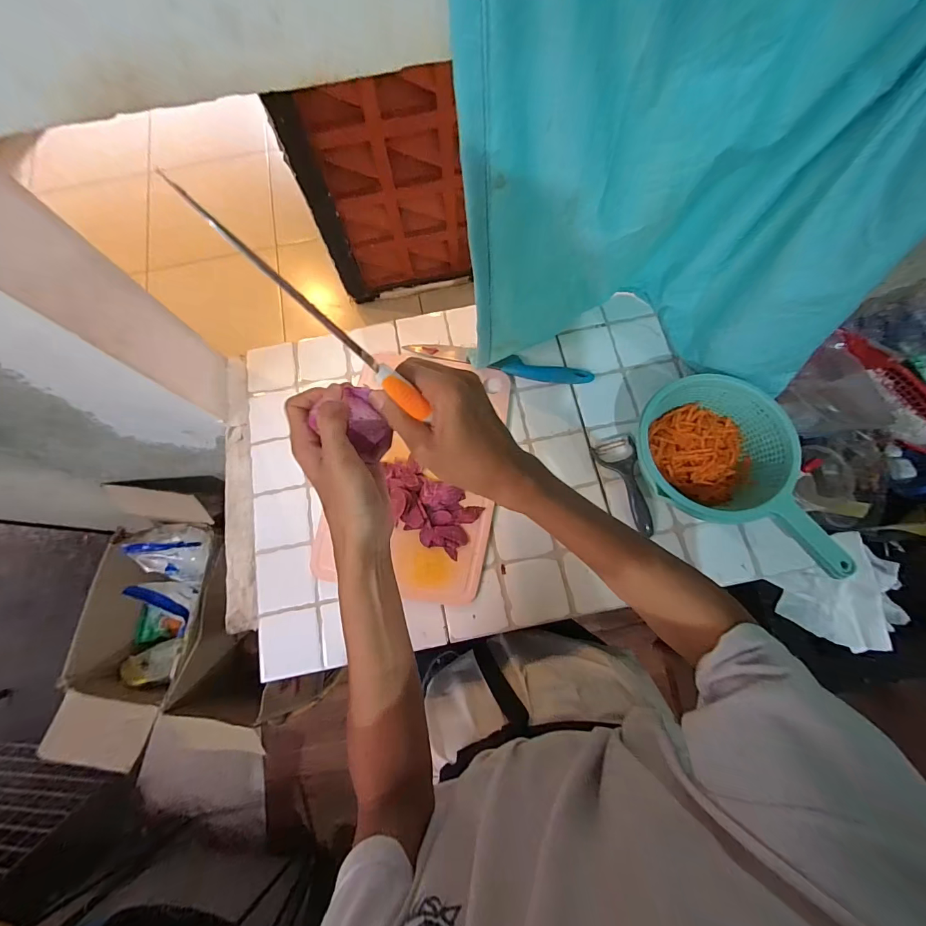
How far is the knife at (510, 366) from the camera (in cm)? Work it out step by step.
Edges: (408, 345), (592, 381)
Real span parallel to the image plane ~ 29.2 cm
Span in pixels = sqrt((592 - 408)**2 + (381 - 345)**2) = 187 px
Focal length ~ 400 px
Distance = focal length * real span / span in pixels = 400 * 29.2 / 187 = 62.5 cm
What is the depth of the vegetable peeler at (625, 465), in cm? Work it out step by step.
Edges: (604, 439), (653, 535)
Real span parallel to the image plane ~ 15.0 cm
Span in pixels = sqrt((653 - 604)**2 + (535 - 439)**2) = 108 px
Distance = focal length * real span / span in pixels = 400 * 15.0 / 108 = 55.6 cm
